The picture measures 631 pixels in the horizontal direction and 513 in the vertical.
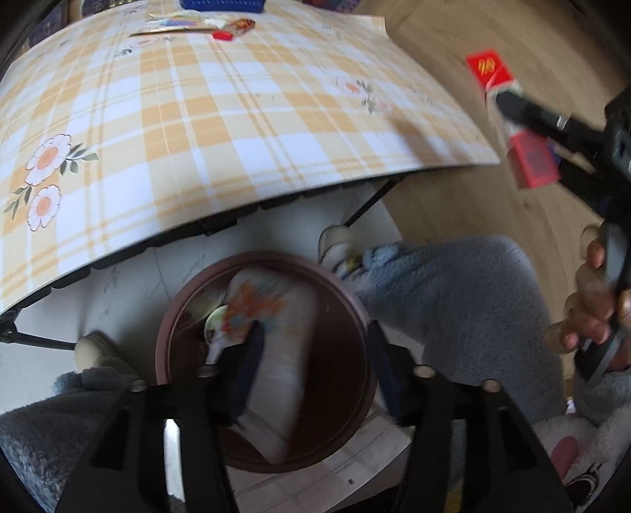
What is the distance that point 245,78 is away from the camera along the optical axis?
143 mm

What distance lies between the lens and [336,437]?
9.37 inches

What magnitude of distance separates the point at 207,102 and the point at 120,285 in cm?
54.0

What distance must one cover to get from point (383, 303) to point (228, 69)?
0.400 metres

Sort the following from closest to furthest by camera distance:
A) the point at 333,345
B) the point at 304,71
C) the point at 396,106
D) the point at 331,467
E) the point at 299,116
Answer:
1. the point at 299,116
2. the point at 304,71
3. the point at 396,106
4. the point at 333,345
5. the point at 331,467

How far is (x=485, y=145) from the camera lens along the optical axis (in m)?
0.403

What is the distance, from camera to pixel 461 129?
0.334m

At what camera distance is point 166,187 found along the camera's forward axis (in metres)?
0.096

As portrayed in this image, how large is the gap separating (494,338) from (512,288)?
63 millimetres

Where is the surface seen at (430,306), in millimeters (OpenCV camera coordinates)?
(160, 61, 304)

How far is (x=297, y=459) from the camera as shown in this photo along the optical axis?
0.208m

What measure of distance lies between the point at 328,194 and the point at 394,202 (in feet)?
0.838

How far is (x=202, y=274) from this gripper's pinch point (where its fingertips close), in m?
0.161

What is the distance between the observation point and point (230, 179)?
0.366 feet

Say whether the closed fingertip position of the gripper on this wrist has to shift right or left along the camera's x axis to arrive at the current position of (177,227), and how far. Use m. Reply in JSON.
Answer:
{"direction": "left", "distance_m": 0.060}

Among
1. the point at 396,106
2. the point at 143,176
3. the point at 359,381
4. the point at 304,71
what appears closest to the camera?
the point at 143,176

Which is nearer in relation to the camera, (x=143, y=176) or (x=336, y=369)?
(x=143, y=176)

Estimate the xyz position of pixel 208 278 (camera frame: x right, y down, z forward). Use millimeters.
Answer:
(-112, 17, 241)

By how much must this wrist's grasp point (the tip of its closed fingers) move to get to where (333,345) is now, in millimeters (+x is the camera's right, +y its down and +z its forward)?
(31, 92, 225)

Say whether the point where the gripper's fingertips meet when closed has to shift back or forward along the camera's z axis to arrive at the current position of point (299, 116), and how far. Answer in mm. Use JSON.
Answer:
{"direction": "forward", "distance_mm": 19}

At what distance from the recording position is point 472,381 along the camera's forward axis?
0.632 feet

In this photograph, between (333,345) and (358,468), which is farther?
(358,468)

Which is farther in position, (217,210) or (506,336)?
(506,336)

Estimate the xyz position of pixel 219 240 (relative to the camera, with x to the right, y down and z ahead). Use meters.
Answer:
(-0.244, -0.056, 0.596)

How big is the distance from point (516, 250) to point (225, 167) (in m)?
0.338

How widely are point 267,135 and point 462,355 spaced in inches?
10.97

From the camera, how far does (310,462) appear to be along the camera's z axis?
0.206 meters
